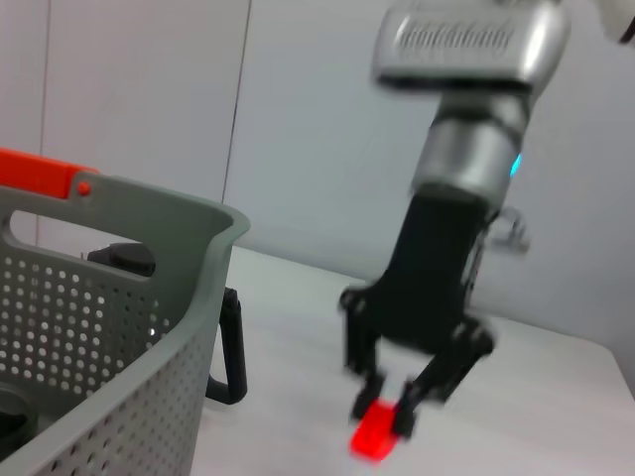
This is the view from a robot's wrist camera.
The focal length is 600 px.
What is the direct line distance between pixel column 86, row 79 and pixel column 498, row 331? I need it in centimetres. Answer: 67.5 centimetres
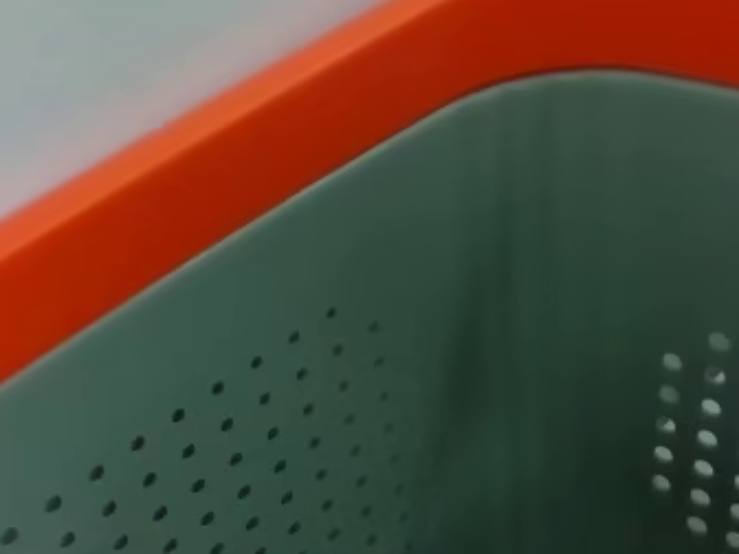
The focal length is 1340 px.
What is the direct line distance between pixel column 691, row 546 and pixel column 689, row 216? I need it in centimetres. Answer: 9.3 centimetres
